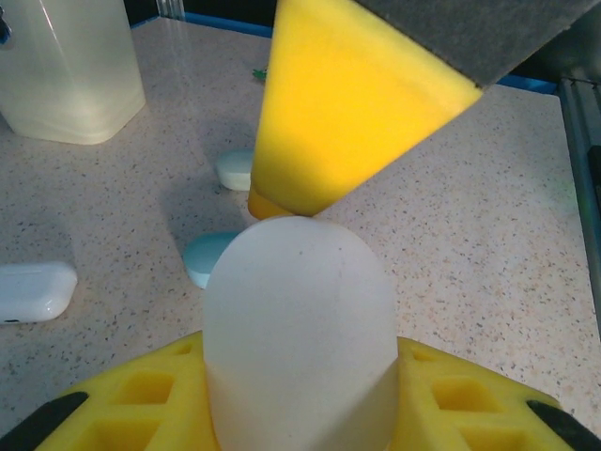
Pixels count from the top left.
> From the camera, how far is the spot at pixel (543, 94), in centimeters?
About 51.9 centimeters from the camera.
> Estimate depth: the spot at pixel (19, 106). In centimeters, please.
It's 36.5 centimeters away.
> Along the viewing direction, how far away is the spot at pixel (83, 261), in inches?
11.1 inches, roughly.
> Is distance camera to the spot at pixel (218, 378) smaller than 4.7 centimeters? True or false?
false
